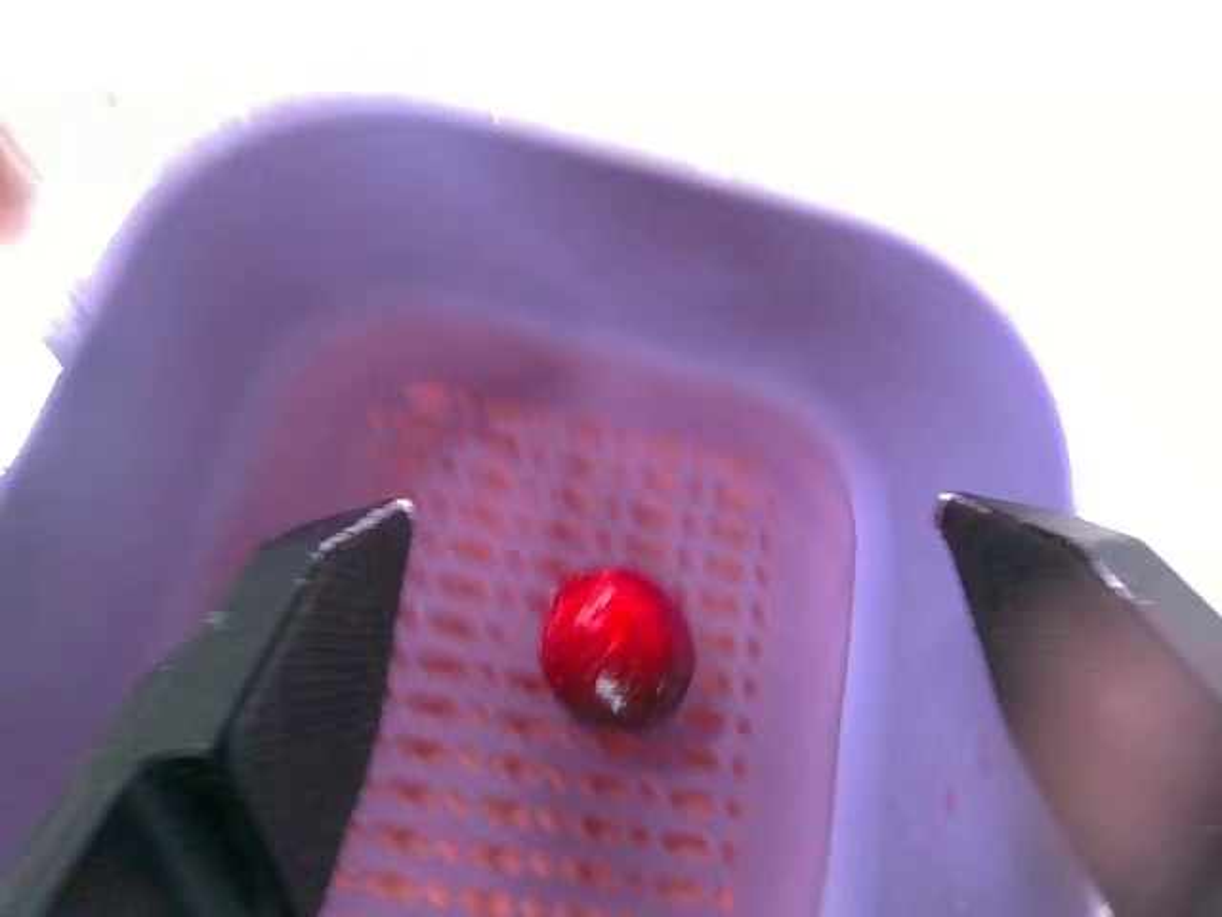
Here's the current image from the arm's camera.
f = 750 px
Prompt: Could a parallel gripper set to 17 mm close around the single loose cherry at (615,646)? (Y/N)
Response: N.

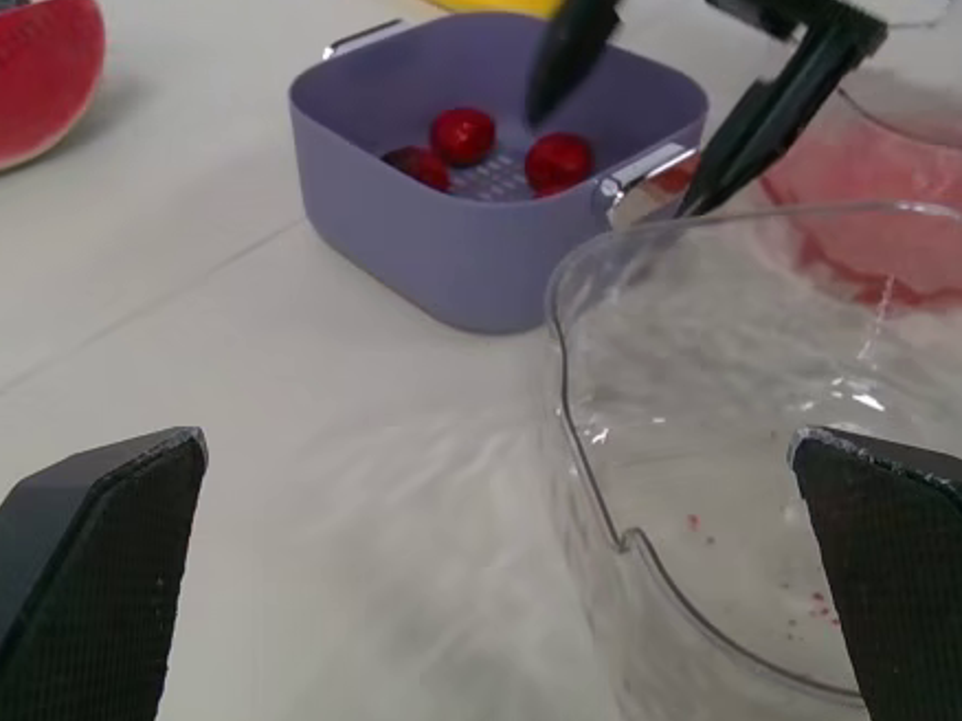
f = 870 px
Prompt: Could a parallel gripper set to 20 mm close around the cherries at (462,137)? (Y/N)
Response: N.

